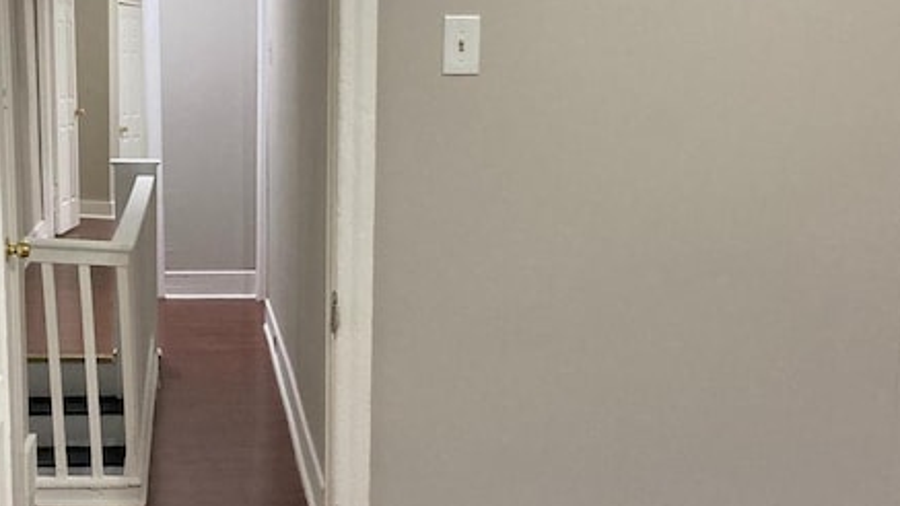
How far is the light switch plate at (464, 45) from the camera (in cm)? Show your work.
Opposite edges: (462, 14), (460, 77)
Real span ~ 13.3 cm
Span in pixels = sqrt((462 - 460)**2 + (77 - 14)**2) = 63 px
Focal length ~ 1250 px
Distance = focal length * real span / span in pixels = 1250 * 13.3 / 63 = 263.9 cm
